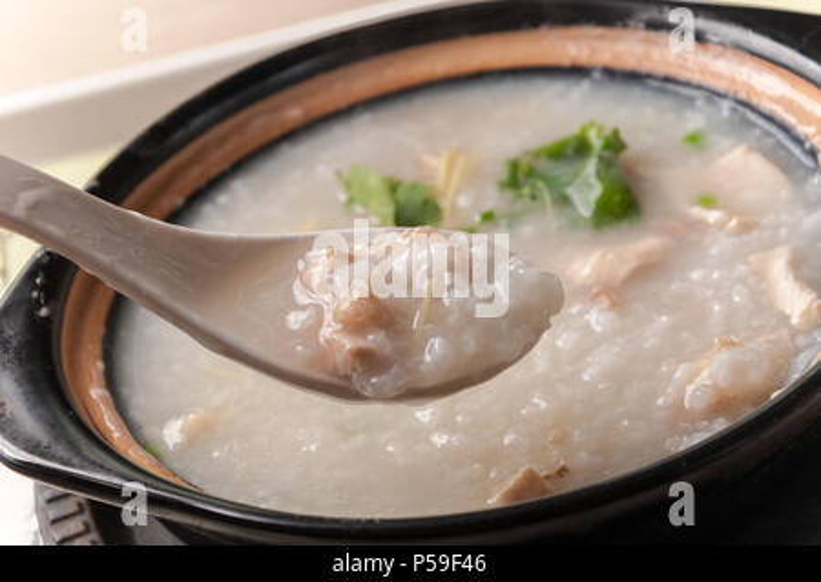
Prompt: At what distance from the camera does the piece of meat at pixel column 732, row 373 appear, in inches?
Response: 14.4 inches from the camera.

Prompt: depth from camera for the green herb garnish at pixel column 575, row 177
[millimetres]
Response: Close to 443 millimetres.

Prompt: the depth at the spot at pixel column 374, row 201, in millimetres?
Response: Its depth is about 455 millimetres.

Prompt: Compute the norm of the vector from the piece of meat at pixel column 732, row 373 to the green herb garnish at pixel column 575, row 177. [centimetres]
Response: Somewhere around 9.4 centimetres.

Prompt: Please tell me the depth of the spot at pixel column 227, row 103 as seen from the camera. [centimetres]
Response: The spot at pixel column 227, row 103 sits about 48.2 centimetres away.

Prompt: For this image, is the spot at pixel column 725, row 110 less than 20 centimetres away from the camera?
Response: No.

